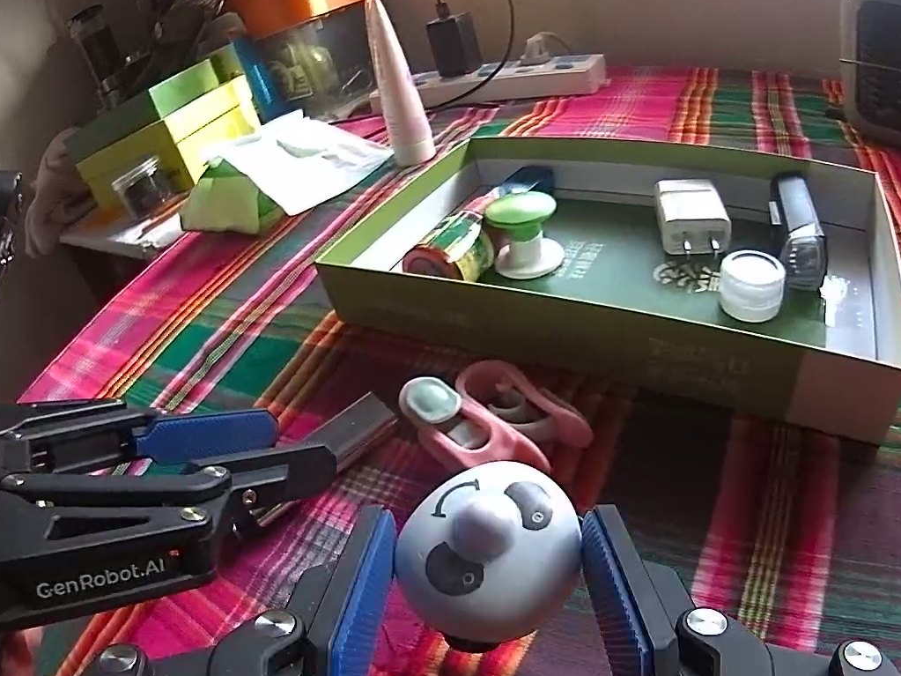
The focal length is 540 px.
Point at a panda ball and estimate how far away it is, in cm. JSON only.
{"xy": [489, 553], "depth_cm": 11.1}
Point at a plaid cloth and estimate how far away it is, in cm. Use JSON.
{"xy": [895, 553], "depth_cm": 12.2}
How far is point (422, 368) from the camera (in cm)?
22.7
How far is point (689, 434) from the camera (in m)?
0.172
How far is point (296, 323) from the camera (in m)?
0.273
